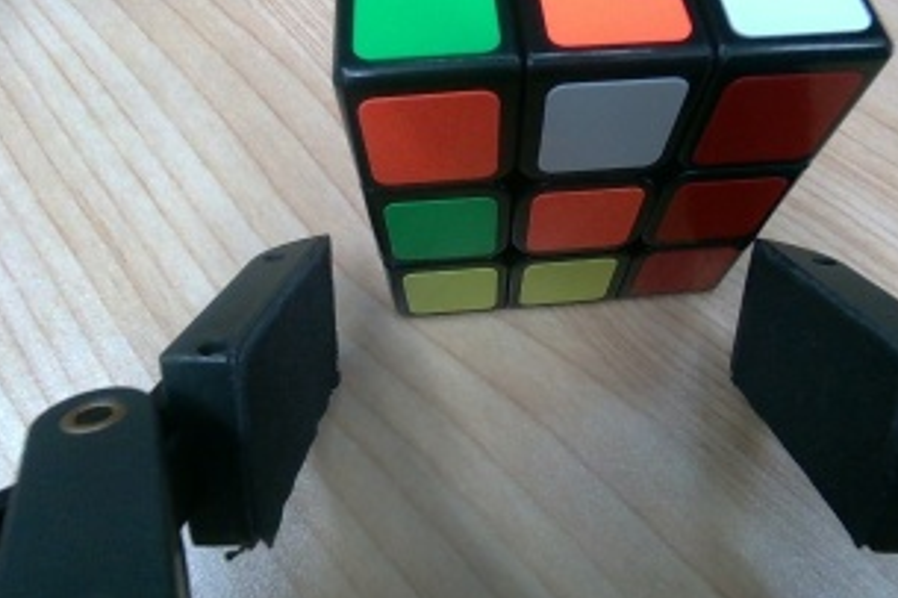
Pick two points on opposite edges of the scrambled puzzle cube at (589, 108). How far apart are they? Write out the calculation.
Physical size ≈ 4.9 cm
Edge pixels: (343, 108), (849, 108)
Size in the image = 849 - 343 = 506 px
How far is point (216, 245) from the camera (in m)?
0.12
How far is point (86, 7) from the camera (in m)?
0.15
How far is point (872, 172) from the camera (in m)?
0.12
